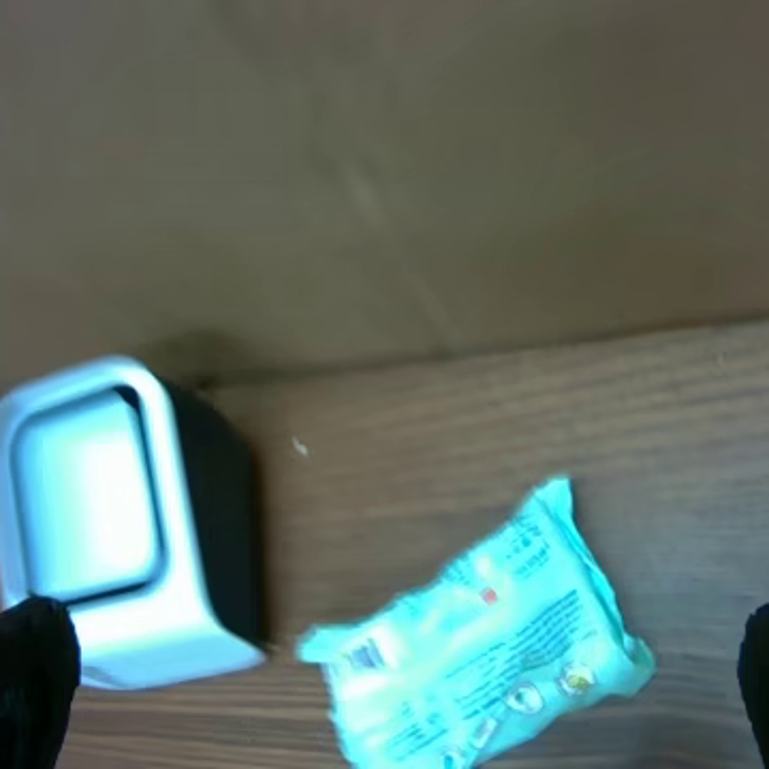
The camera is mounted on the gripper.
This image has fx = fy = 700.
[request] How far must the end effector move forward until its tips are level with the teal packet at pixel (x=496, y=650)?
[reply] 11.4 cm forward.
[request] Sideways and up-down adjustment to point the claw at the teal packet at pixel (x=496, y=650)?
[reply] Jog 2.9 cm right and 11.9 cm down.
